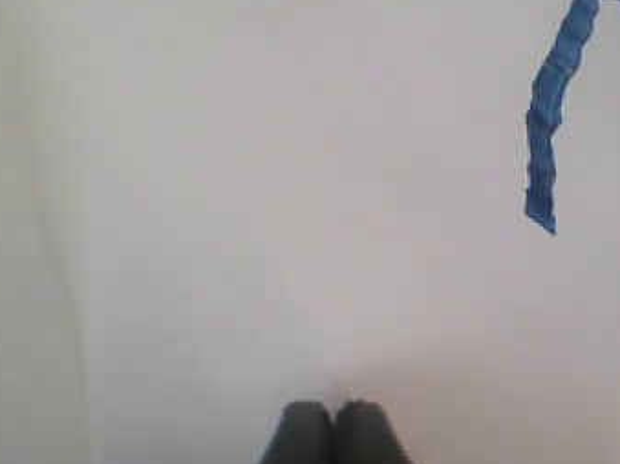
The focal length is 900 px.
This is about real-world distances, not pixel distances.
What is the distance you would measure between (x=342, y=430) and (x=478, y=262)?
64 millimetres

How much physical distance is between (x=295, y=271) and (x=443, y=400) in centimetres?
3.2

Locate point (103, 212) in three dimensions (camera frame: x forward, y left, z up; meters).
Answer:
(0.128, 0.029, 0.003)

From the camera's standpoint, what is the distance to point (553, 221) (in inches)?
7.02

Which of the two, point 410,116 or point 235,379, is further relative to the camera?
point 410,116

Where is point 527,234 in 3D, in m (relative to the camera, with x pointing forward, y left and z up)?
(0.173, -0.042, -0.001)

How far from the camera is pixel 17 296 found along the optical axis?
117mm

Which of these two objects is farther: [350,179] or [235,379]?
[350,179]

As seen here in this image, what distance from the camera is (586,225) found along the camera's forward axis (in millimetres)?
183

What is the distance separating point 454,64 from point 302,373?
80mm

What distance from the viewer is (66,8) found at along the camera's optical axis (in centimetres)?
14.0

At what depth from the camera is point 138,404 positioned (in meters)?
0.119

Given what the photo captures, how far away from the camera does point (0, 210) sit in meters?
0.121

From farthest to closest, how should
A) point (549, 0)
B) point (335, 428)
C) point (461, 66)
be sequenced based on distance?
point (549, 0), point (461, 66), point (335, 428)

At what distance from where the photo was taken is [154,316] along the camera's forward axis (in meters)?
0.125

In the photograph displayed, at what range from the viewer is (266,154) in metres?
0.148

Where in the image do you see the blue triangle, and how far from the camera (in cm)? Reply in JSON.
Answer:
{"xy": [544, 126], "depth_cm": 19.0}

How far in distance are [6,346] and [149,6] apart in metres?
0.063
